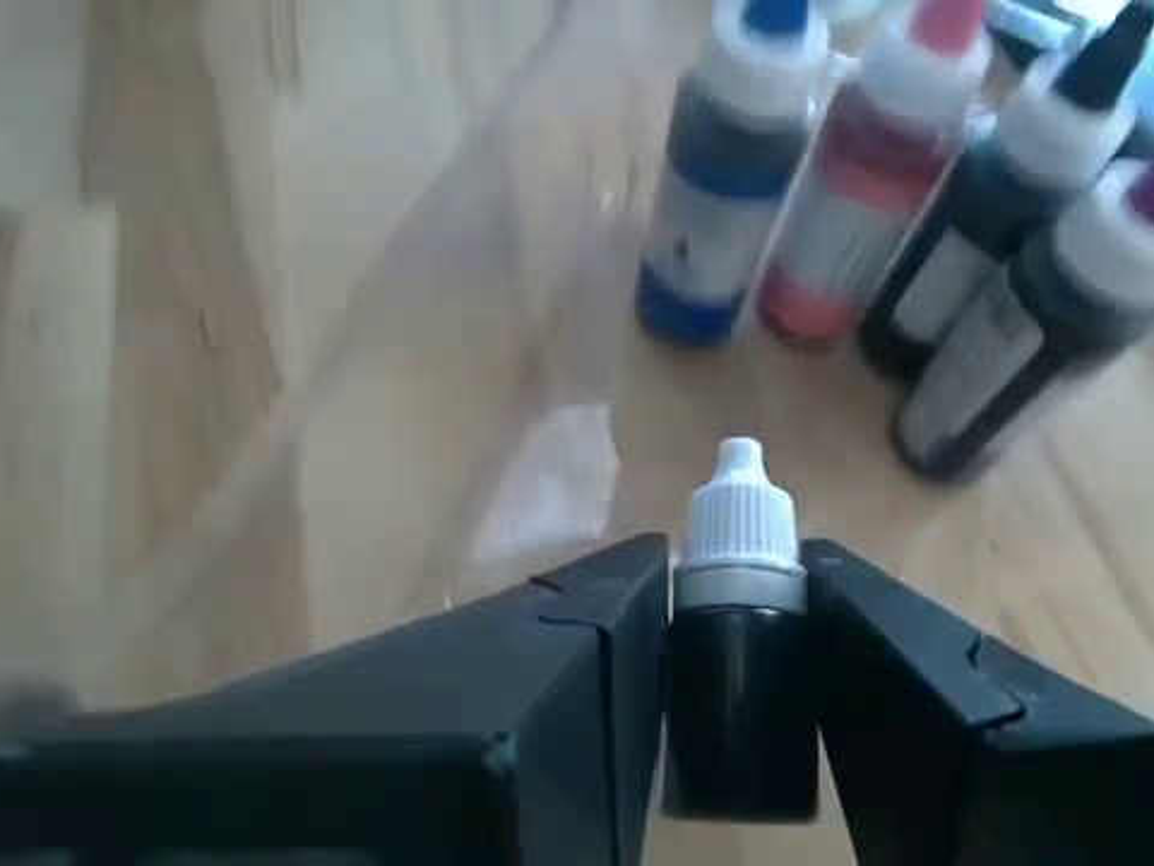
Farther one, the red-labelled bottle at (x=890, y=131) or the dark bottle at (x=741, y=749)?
the red-labelled bottle

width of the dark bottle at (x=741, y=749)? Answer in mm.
The dark bottle at (x=741, y=749): about 16 millimeters.

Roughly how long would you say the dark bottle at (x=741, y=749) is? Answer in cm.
That's around 4.8 centimeters.

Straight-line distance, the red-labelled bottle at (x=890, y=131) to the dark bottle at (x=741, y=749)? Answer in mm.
~152 millimeters

